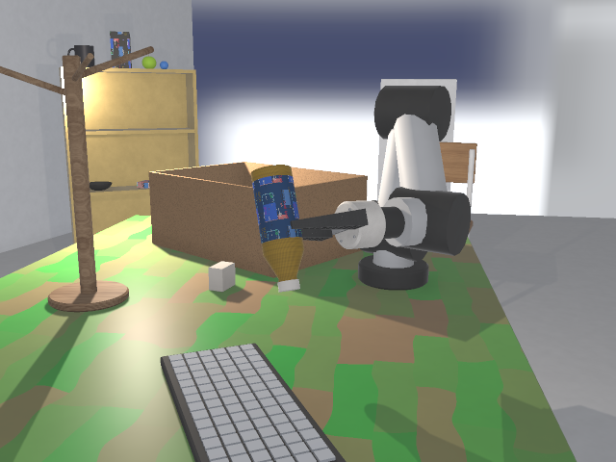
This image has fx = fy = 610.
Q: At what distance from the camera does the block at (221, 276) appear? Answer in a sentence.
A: It's 108.5 cm away.
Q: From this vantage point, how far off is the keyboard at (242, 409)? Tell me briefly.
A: 65.6 cm.
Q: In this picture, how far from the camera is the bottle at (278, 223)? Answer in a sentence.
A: The bottle at (278, 223) sits about 82.7 cm away.
